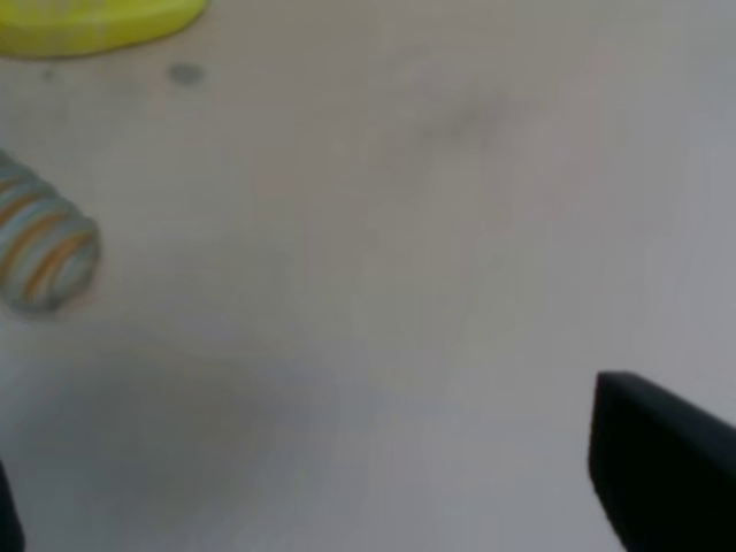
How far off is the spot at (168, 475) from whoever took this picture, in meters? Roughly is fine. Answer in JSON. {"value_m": 0.30}
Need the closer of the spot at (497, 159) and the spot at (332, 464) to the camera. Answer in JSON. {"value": "spot at (332, 464)"}
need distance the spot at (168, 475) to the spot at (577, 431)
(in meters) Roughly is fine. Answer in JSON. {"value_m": 0.17}
